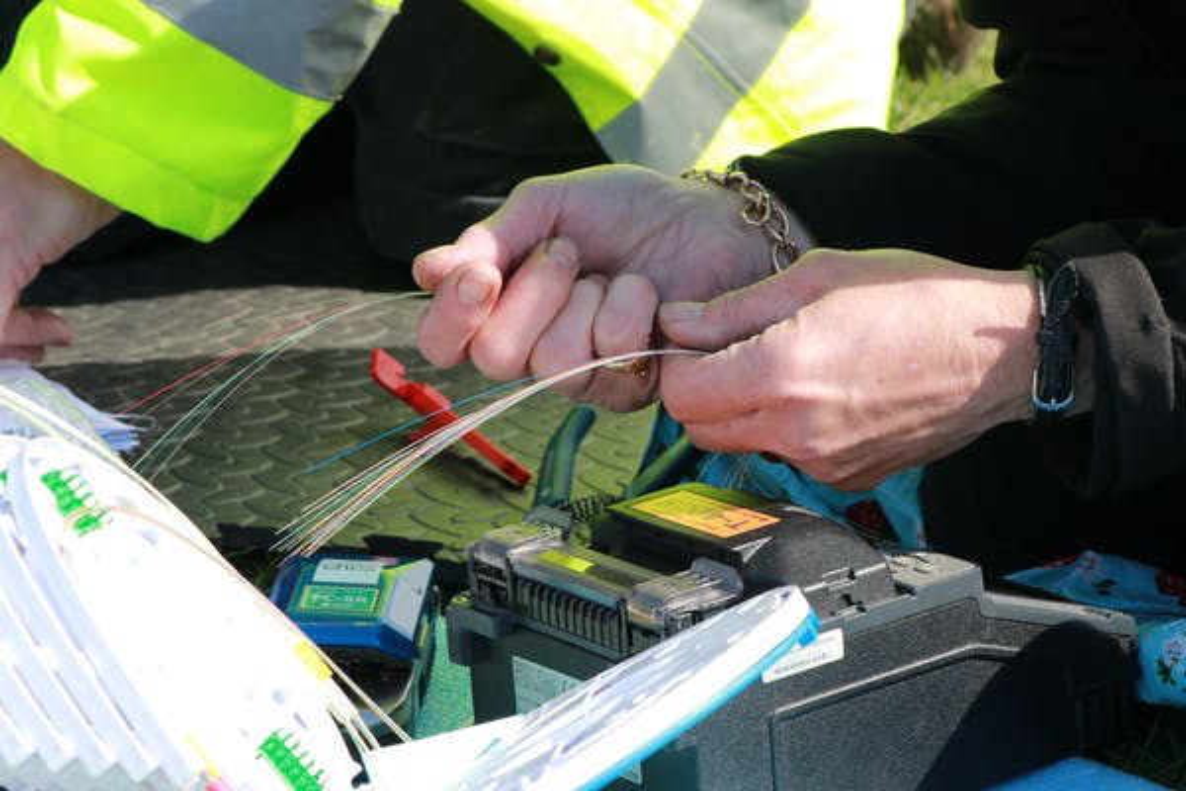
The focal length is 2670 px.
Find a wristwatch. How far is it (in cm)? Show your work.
Pixel: (1054, 339)
Edge pixels: (1050, 424), (1056, 262)
Apparent size = sqrt((1056 - 1050)^2 + (424 - 262)^2) = 162 px
True size: about 5.3 cm
Depth = focal length * true size / apparent size = 2670 * 5.3 / 162 = 87.4 cm
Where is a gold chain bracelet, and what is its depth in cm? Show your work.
Pixel: (756, 212)
Edge pixels: (716, 171), (797, 256)
Apparent size = sqrt((797 - 716)^2 + (256 - 171)^2) = 117 px
True size: about 4.3 cm
Depth = focal length * true size / apparent size = 2670 * 4.3 / 117 = 98.1 cm
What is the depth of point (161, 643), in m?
0.732
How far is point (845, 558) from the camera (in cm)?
83.4
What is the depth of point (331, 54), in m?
1.094
